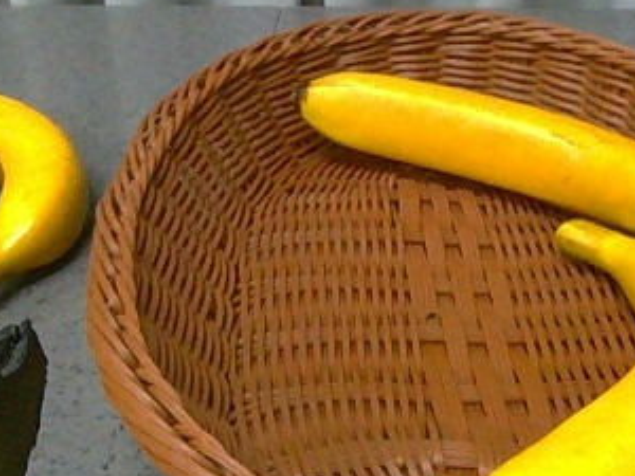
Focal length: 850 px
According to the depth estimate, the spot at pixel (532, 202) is 15 inches from the camera.
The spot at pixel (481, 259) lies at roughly 14 inches from the camera.
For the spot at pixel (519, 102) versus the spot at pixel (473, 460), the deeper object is the spot at pixel (519, 102).
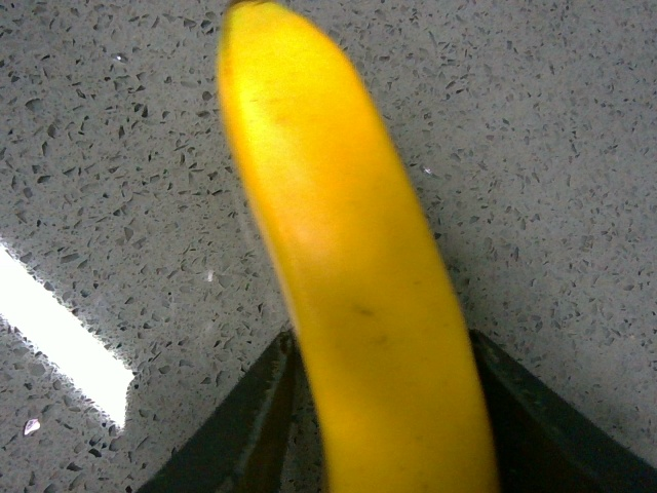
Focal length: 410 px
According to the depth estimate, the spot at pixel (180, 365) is 4 inches from the camera.
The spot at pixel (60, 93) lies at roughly 4 inches from the camera.
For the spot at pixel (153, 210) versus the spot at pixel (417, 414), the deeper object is the spot at pixel (153, 210).
